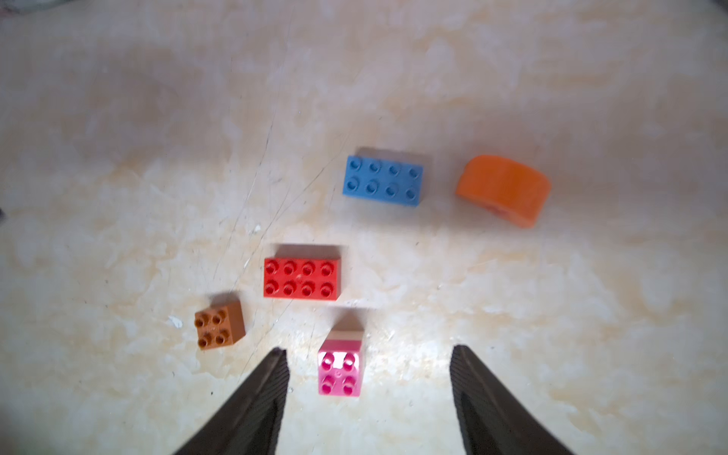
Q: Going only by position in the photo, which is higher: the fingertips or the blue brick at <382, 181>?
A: the blue brick at <382, 181>
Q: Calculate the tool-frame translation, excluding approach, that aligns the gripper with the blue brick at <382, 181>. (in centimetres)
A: right 1.2, up 2.3
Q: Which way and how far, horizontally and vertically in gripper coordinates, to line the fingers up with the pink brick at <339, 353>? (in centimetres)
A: left 2.1, down 7.9
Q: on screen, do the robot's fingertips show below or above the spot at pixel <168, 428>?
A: above
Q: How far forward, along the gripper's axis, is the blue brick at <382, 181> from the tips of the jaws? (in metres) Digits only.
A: 0.142
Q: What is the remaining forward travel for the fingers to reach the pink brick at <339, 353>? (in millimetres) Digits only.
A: 68
